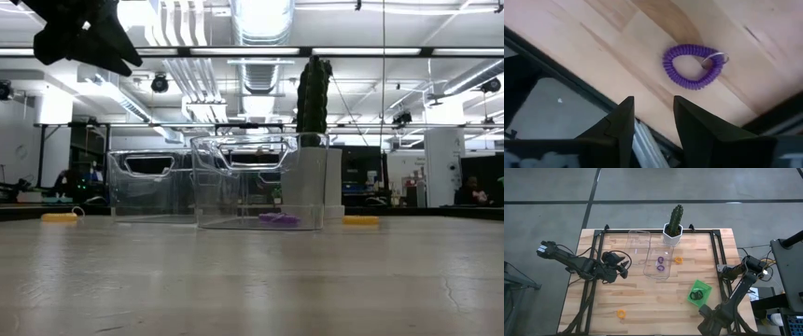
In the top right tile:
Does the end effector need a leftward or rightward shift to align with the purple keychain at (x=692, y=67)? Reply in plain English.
Relative to my fingers, the purple keychain at (x=692, y=67) is on my right.

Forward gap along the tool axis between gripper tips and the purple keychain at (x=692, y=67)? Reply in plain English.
The axial distance from the jaws to the purple keychain at (x=692, y=67) is 5.2 centimetres.

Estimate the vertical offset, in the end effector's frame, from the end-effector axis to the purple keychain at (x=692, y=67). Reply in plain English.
In the gripper's frame, the purple keychain at (x=692, y=67)'s up/down displacement from the approach line is 0.9 centimetres up.

